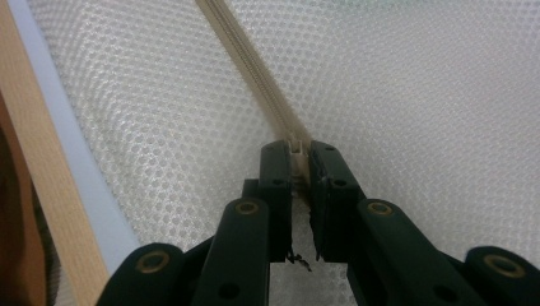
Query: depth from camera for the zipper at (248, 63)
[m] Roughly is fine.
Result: 0.12 m.
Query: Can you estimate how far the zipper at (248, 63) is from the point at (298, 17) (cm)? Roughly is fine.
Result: 4 cm.
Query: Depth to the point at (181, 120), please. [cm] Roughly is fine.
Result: 11 cm.
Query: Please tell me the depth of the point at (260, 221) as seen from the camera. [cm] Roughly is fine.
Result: 7 cm.
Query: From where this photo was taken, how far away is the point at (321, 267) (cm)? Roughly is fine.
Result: 9 cm.
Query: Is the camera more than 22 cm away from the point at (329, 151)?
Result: Nope.
